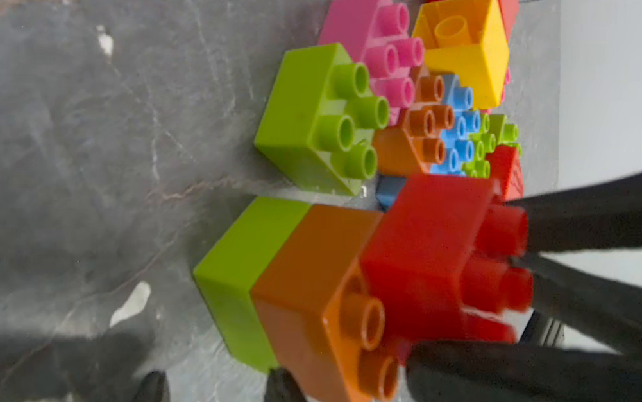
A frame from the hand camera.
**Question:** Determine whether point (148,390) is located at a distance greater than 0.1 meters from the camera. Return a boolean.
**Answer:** False

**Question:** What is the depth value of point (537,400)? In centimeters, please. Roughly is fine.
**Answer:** About 8 centimeters.

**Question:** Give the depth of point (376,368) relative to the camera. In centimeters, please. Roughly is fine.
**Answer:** It's about 10 centimeters away.

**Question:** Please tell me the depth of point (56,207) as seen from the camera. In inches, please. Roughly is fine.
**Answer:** I'd estimate 3 inches.

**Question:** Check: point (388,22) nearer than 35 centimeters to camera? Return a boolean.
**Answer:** True

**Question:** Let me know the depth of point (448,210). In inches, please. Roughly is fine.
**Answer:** Looks like 4 inches.

